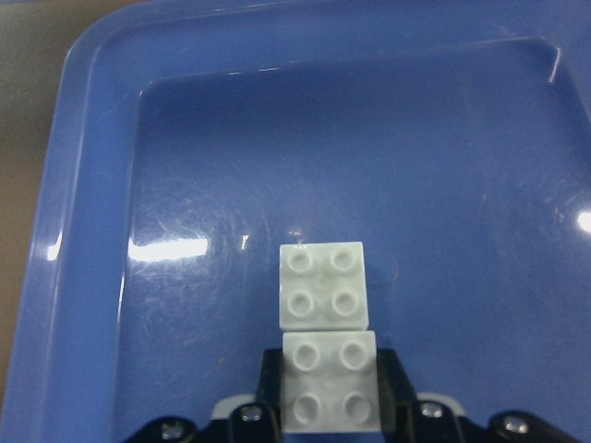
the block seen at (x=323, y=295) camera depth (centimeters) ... 16
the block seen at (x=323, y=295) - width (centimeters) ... 3
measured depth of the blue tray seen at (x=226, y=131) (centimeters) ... 21
